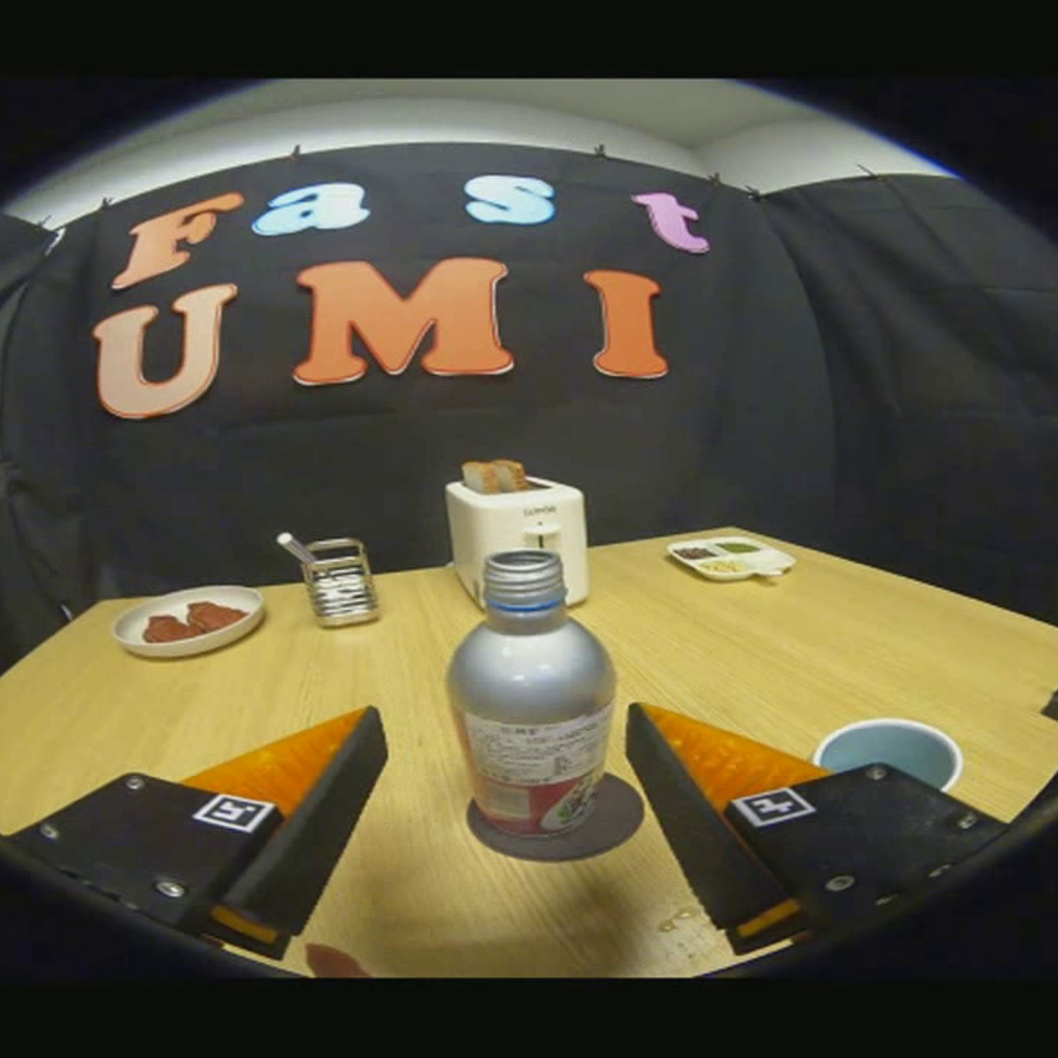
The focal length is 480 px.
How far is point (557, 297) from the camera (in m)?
0.637
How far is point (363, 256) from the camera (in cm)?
57.0
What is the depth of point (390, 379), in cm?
63.2
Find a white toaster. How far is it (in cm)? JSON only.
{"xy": [519, 537], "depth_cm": 46.5}
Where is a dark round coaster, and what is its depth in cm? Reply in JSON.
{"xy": [610, 825], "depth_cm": 18.7}
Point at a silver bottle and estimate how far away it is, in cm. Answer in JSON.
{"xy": [532, 691], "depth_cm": 15.2}
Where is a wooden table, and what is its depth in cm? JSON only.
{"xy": [830, 647], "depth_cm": 32.5}
